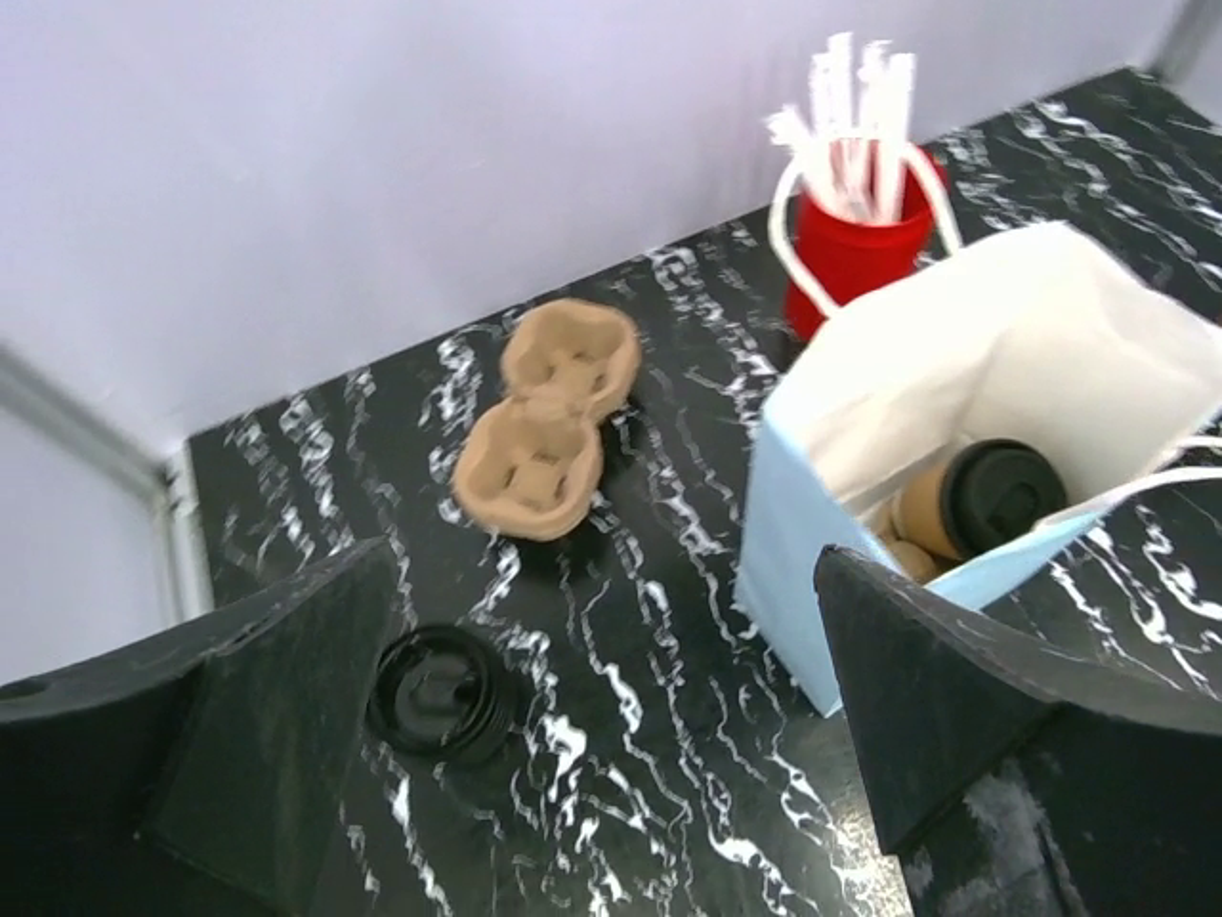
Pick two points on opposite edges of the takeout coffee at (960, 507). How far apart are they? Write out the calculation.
Actual size ~ 10.6 cm
Opposite edges: (902, 537), (1049, 463)
Apparent size = sqrt((1049 - 902)**2 + (537 - 463)**2) = 165 px
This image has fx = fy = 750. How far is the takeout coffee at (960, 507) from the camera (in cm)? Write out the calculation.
Depth = focal length * actual size / apparent size = 750 * 10.6 / 165 = 48.2 cm
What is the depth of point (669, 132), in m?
0.662
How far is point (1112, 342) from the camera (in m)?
0.400
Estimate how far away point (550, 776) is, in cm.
53.5
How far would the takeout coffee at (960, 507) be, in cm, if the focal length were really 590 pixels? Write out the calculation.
Depth = focal length * actual size / apparent size = 590 * 10.6 / 165 = 37.9 cm
